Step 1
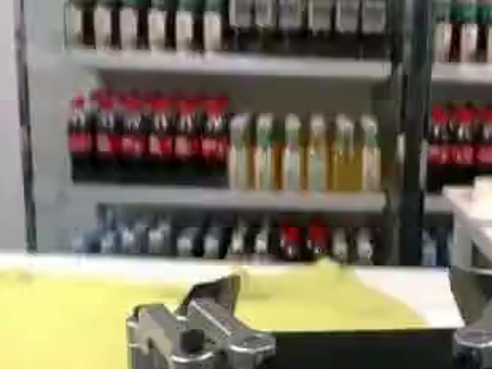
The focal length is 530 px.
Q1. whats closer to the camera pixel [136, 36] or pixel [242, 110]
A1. pixel [136, 36]

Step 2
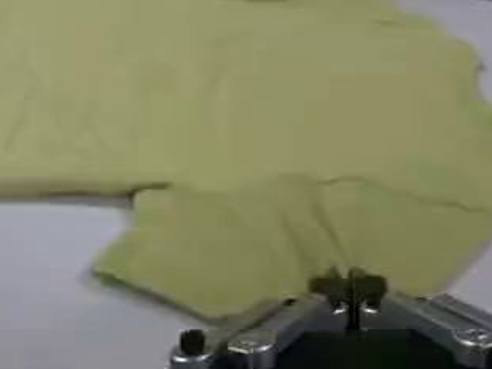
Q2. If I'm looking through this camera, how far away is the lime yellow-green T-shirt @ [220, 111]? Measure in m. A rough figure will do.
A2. 0.4

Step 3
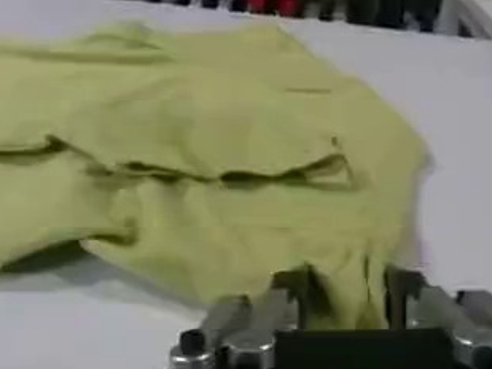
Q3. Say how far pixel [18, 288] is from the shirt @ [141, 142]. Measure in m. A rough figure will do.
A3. 0.1

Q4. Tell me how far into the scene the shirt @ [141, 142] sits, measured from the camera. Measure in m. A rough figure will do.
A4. 0.3

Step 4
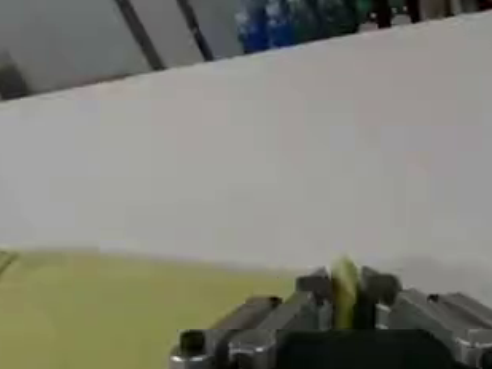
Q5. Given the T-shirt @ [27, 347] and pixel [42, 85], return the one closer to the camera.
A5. T-shirt @ [27, 347]

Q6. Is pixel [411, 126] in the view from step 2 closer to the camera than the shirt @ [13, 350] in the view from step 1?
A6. yes

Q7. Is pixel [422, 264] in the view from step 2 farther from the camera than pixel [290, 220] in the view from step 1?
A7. no

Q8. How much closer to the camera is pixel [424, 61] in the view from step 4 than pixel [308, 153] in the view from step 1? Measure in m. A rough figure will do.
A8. 1.1

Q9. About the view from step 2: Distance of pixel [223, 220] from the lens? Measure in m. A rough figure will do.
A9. 0.3

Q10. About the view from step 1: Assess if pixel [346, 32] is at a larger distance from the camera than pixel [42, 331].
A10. yes

